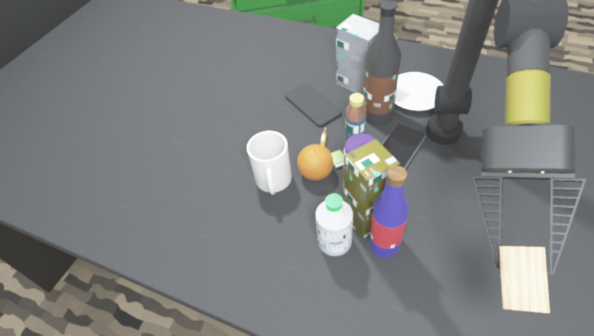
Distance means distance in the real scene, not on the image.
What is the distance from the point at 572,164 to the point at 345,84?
0.702 meters

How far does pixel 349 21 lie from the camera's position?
3.317 ft

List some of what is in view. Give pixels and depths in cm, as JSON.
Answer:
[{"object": "plate", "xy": [416, 91], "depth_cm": 109.0}, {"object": "box", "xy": [365, 182], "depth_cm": 69.1}, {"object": "phone", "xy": [313, 105], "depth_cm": 108.2}, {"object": "mug", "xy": [272, 168], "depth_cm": 86.3}]

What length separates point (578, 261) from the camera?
0.773 metres

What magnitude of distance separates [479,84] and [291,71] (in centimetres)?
51.0

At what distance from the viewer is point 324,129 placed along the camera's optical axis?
1.023 meters

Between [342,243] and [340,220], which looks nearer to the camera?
[340,220]

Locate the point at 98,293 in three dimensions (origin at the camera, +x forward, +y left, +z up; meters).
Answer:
(1.721, 0.824, -0.522)

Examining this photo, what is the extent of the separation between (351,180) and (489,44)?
2.229m

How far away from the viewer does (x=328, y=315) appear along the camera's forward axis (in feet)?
2.455

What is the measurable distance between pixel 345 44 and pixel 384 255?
0.521m

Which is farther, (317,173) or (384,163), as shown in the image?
(317,173)

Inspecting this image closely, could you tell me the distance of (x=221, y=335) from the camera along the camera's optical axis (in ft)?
5.165

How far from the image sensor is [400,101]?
1061mm

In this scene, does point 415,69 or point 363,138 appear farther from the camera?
point 415,69

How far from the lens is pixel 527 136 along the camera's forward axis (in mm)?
491

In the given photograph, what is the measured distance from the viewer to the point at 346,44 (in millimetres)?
1014

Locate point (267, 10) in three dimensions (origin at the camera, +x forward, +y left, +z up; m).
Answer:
(2.052, 0.144, 0.778)
